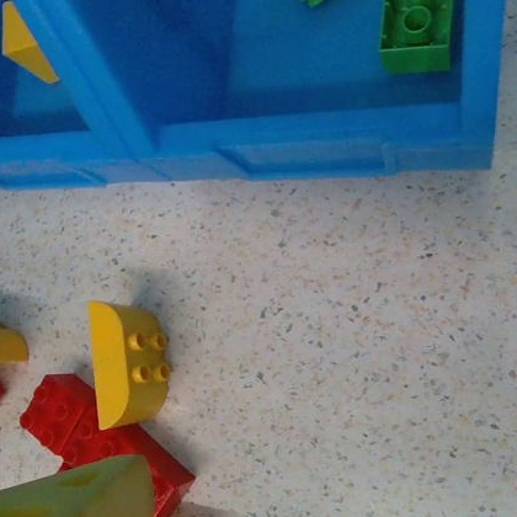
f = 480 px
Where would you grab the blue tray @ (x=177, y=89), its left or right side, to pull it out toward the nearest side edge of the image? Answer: left
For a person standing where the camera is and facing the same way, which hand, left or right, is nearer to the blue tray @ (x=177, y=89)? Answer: left
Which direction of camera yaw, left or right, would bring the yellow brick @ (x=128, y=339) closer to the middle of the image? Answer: left
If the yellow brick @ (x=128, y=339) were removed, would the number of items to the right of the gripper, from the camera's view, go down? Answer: no
